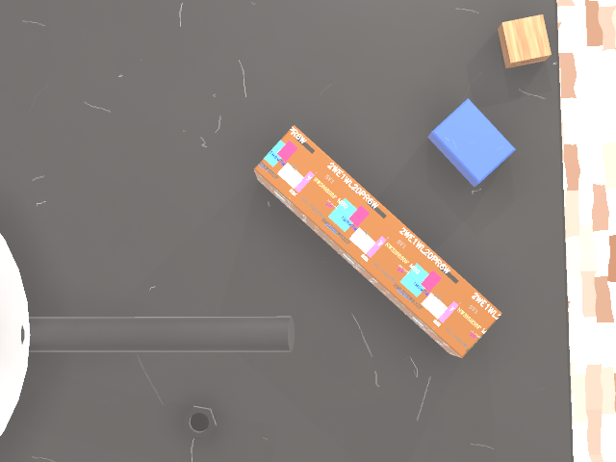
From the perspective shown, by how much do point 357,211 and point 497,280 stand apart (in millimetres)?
139

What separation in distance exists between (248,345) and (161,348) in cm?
5.7

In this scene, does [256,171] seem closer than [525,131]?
Yes

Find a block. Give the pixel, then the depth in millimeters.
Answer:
(471, 142), 1098 millimeters

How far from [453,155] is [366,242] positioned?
0.10 meters

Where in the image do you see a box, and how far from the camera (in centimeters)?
(376, 243), 103.7 centimeters

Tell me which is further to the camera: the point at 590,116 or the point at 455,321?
the point at 590,116

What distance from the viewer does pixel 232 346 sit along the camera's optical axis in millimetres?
1062

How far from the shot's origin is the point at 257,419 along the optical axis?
1126 millimetres

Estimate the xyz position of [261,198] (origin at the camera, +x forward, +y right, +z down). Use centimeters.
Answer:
(113.2, -3.1, -2.1)

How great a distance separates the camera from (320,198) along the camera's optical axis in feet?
3.41

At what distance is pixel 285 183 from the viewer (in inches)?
40.89

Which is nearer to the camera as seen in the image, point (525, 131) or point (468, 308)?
point (468, 308)

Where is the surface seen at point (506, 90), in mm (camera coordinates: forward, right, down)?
(1136, 132, -93)

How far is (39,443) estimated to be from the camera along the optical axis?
44.29 inches

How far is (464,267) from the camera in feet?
3.71

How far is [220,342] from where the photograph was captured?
106.2 cm

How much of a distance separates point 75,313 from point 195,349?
0.342 ft

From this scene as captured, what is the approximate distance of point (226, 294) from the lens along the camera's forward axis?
3.705 feet
